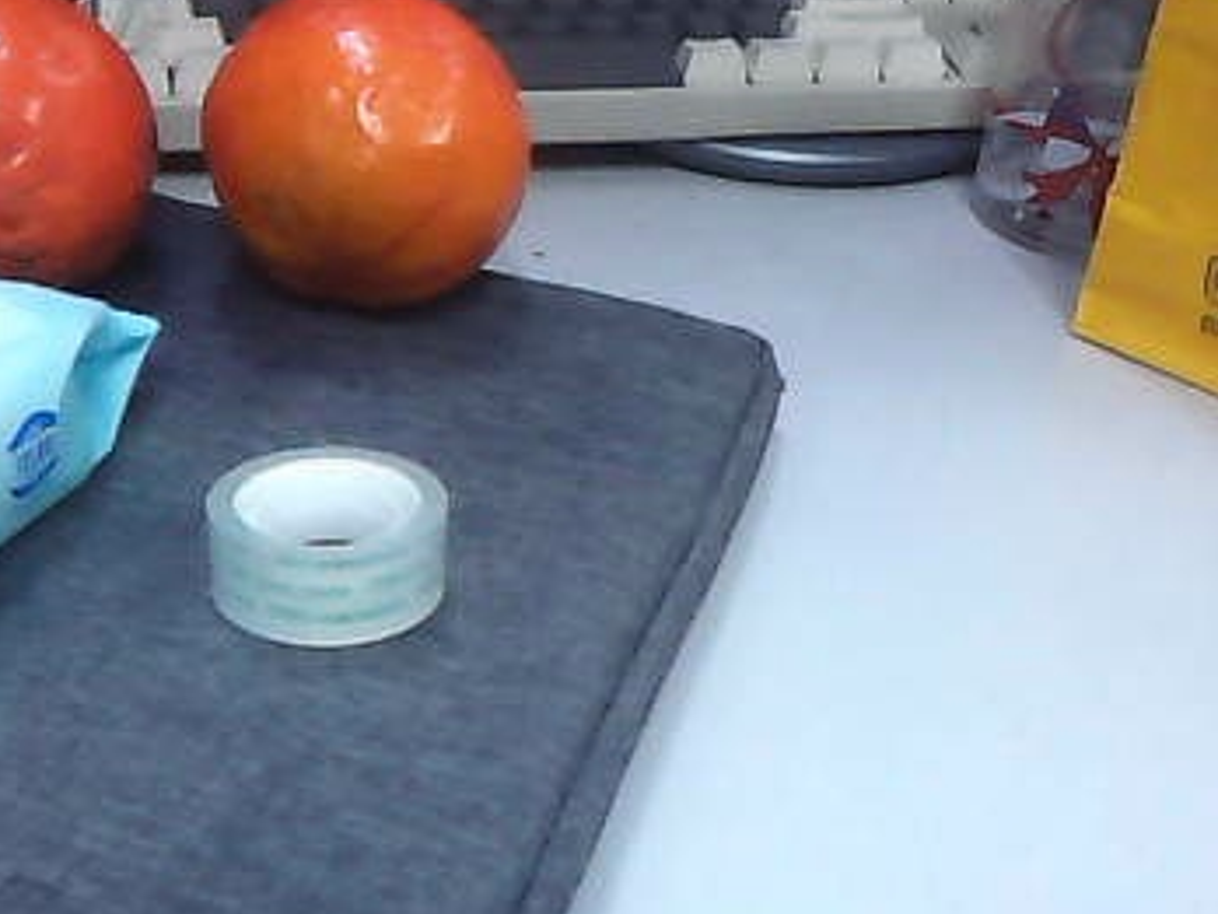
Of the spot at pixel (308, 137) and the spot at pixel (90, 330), the spot at pixel (308, 137) is higher.
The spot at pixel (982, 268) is 0.0in above the tabletop.
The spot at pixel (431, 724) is 1.0in above the tabletop.
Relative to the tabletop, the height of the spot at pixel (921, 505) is 0.0in.
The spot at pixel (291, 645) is 1.0in above the tabletop.
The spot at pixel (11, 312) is 2.3in above the tabletop.
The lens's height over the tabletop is 8.7in.
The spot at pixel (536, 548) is 0.9in above the tabletop.
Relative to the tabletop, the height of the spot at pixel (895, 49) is 1.5in.
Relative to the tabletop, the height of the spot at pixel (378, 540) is 1.6in.
